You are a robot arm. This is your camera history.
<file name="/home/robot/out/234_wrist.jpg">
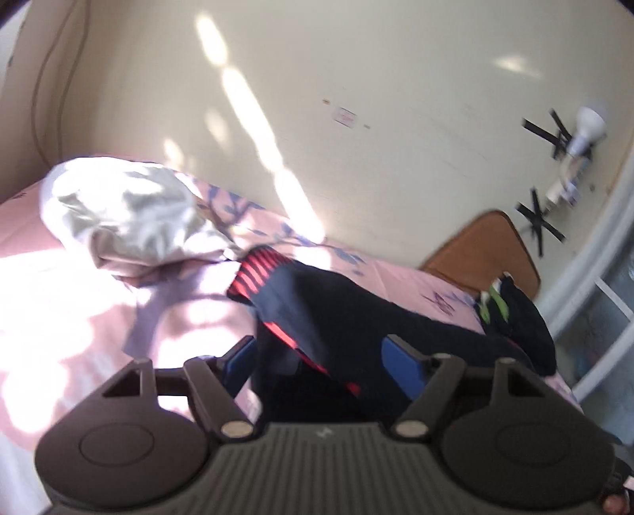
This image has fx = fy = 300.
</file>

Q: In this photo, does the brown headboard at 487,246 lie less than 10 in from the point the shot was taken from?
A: no
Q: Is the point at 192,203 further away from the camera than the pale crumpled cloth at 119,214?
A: yes
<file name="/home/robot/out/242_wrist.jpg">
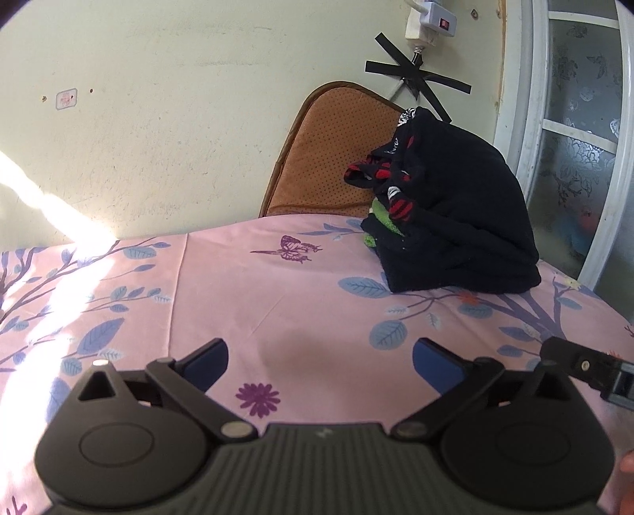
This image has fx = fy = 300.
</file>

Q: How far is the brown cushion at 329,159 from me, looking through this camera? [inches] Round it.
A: 15 in
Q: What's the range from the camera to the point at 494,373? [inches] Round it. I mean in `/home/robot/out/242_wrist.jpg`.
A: 3 in
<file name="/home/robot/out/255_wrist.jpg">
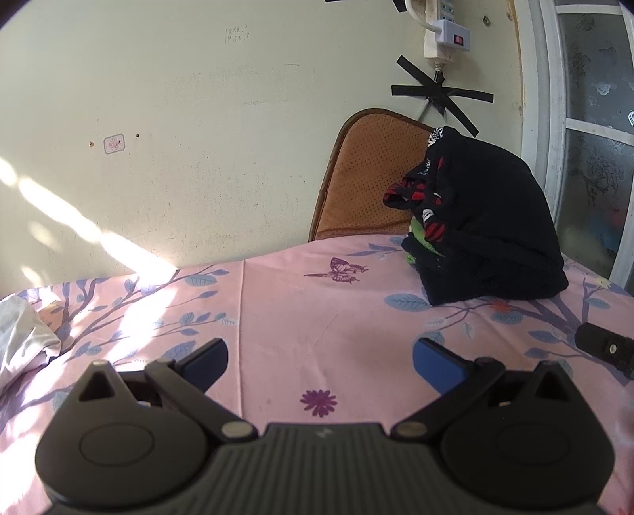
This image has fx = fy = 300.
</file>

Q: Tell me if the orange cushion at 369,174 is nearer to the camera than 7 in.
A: no
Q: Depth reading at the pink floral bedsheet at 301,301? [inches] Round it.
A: 13 in
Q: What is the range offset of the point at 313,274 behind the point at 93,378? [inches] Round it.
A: 12 in
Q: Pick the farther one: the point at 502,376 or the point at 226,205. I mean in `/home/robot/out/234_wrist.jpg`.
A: the point at 226,205
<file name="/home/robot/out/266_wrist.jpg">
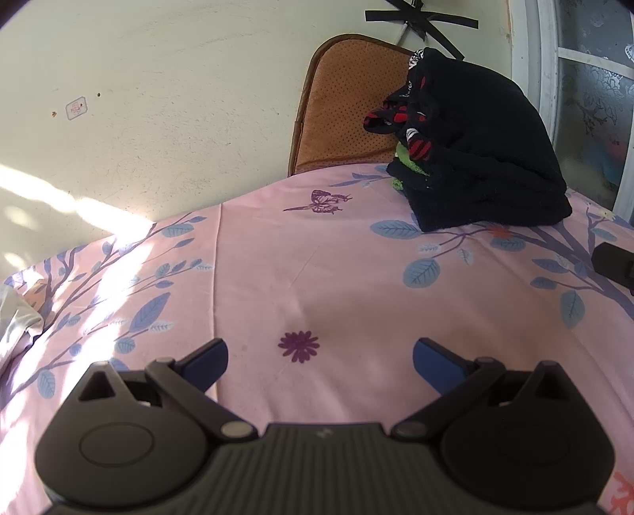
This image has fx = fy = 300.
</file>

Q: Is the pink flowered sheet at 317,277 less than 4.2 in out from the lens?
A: no
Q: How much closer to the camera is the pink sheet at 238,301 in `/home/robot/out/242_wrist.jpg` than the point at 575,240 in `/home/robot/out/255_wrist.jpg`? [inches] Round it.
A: 8 in
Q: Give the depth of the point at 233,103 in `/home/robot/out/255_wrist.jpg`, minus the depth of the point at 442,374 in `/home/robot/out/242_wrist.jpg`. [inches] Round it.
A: 9 in
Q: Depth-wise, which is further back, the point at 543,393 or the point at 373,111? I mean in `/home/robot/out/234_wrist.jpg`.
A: the point at 373,111
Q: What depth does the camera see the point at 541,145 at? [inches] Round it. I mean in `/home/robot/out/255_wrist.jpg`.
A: 18 in
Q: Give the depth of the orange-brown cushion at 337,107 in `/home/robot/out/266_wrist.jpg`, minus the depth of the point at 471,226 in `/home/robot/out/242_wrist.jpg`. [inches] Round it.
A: 4 in
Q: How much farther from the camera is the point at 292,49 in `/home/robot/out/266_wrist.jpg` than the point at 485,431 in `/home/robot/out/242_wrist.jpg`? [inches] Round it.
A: 10 in
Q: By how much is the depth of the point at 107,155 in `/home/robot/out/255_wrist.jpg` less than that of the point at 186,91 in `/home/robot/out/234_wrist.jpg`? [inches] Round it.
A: 3 in
